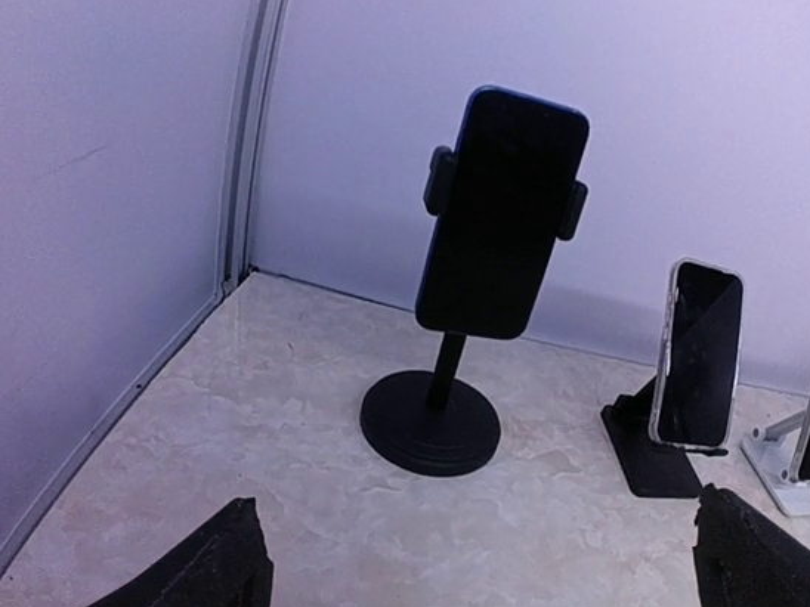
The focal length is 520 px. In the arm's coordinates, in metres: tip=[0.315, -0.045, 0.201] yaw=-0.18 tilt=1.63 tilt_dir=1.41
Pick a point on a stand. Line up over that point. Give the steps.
Stand: pixel (658, 470)
Going straight down, the gripper lands: below the image
Offset right in the image ≈ 0.210 m
Offset up in the image ≈ 0.242 m
Image right, in the arm's axes = (cos(yaw), sin(yaw)) = (cos(-0.18), sin(-0.18)) = (0.984, -0.179)
Image up, in the arm's axes = (-sin(yaw), cos(yaw)) = (0.179, 0.984)
Move = offset right · image right + offset up · image up = 0.210 · (0.984, -0.179) + 0.242 · (0.179, 0.984) = (0.250, 0.201) m
Target = tip + move = (0.315, -0.045) + (0.250, 0.201) = (0.565, 0.156) m
Length of the move = √(0.250² + 0.201²) = 0.321 m
Lined up already (within 0.02 m)? 0.321 ≥ 0.02, so no
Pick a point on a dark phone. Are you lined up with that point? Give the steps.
Dark phone: pixel (521, 145)
Going straight down, the gripper lands: below the image
Offset right in the image ≈ 0.013 m
Offset up in the image ≈ 0.212 m
Image right, in the arm's axes = (cos(yaw), sin(yaw)) = (cos(-0.18), sin(-0.18)) = (0.984, -0.179)
Image up, in the arm's axes = (-sin(yaw), cos(yaw)) = (0.179, 0.984)
Move = offset right · image right + offset up · image up = 0.013 · (0.984, -0.179) + 0.212 · (0.179, 0.984) = (0.051, 0.206) m
Target = tip + move = (0.315, -0.045) + (0.051, 0.206) = (0.366, 0.161) m
Length of the move = √(0.051² + 0.206²) = 0.212 m
Lined up (within 0.02 m)? 0.212 ≥ 0.02, so no
